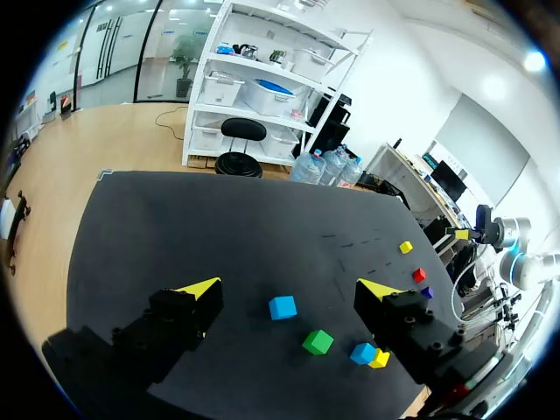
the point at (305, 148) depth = 172.6 cm
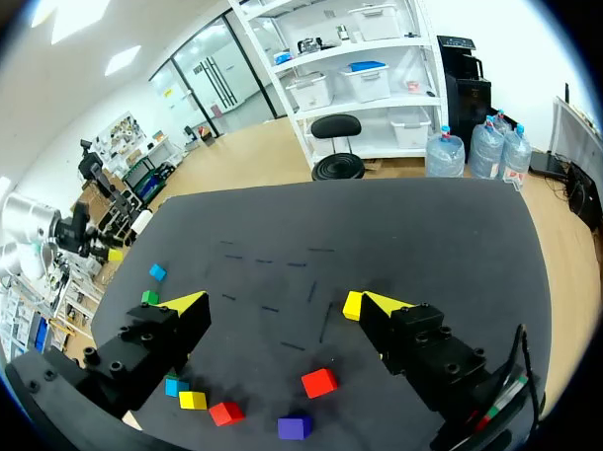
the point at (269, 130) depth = 322.6 cm
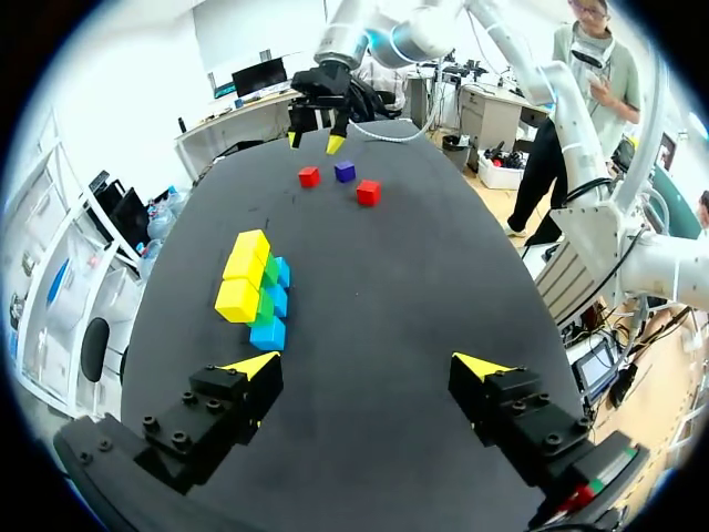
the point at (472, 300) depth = 25.8 cm
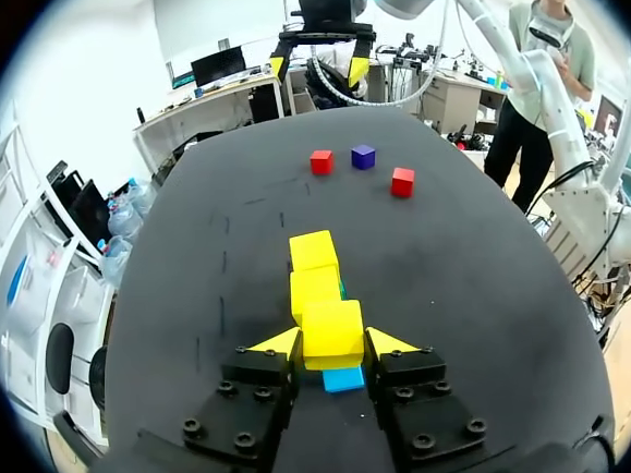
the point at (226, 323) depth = 22.3 cm
